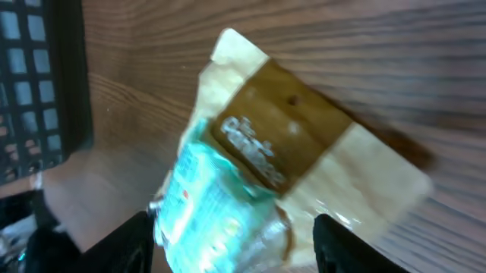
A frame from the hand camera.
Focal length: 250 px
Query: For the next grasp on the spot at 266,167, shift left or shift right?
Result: Right.
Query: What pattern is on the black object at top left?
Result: A grid of rounded rectangles
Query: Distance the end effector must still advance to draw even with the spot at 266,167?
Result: 5.3 cm.
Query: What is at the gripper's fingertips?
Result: A shiny, crumpled teal and white item
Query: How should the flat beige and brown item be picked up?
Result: Grip it gently by an edge so it doesn't bend or crease.
